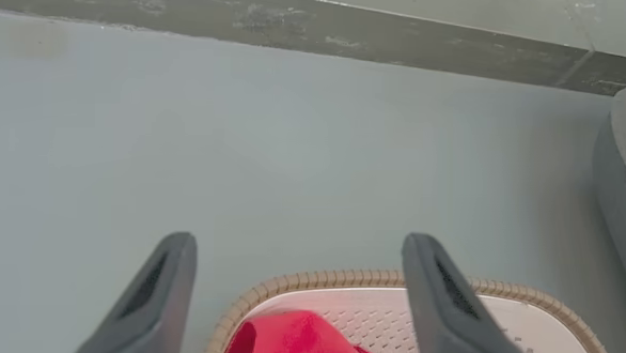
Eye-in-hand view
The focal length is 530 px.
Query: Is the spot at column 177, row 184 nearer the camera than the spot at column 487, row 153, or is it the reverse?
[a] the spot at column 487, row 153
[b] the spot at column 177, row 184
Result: [b]
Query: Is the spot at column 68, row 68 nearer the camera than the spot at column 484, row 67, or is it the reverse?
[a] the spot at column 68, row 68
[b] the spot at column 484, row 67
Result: [a]
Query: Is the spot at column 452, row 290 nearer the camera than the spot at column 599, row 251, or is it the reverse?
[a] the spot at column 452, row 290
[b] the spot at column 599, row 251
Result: [a]
